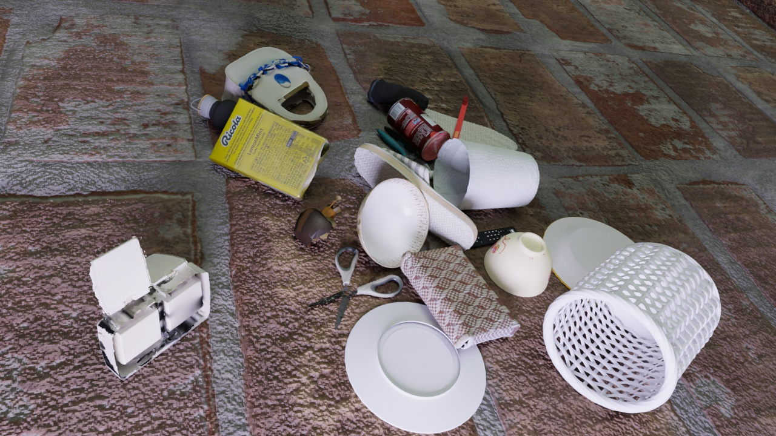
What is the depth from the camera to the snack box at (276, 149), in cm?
96.9
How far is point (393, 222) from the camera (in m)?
0.886
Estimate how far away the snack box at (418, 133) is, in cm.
111.9
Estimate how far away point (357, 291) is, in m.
0.856
